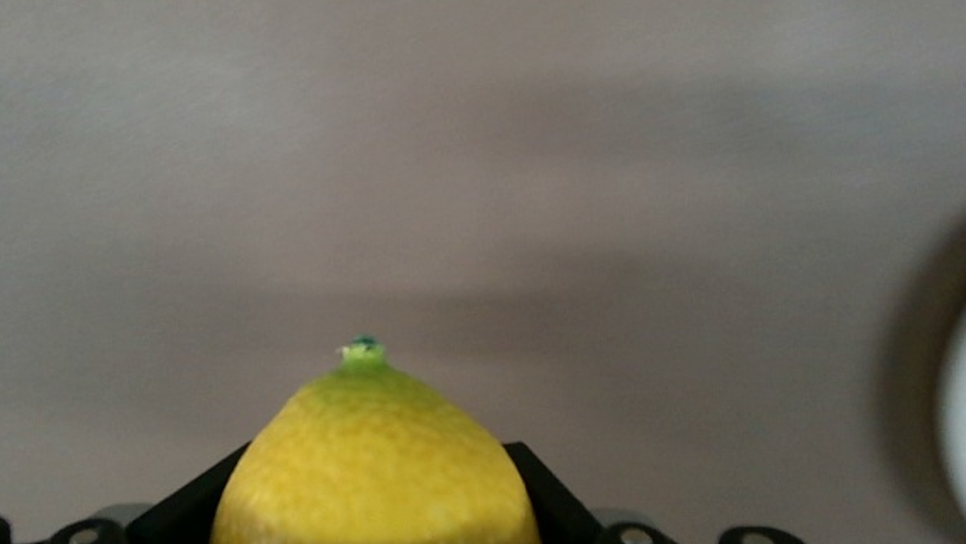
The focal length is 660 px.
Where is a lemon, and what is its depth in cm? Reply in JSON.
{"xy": [373, 509], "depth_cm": 10.3}
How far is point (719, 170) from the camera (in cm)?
27.1
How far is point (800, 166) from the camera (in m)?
0.27
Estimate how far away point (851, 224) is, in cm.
27.4
